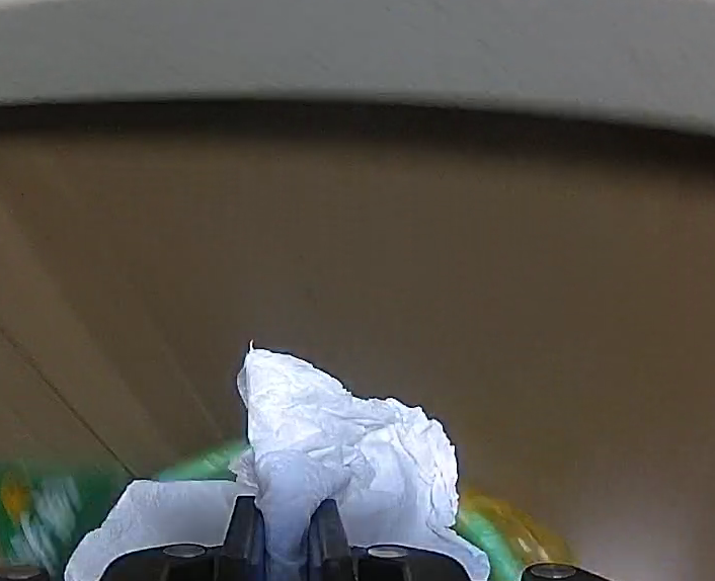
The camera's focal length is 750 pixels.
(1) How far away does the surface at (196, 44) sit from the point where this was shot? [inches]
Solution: 10 inches.
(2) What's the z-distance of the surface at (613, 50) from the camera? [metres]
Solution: 0.21 metres.
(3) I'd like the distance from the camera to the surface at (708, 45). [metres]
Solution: 0.20 metres.
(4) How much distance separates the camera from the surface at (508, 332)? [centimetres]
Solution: 34 centimetres.
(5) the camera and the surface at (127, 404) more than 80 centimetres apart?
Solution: Nope.
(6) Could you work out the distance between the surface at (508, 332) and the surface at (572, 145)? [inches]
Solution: 4 inches.
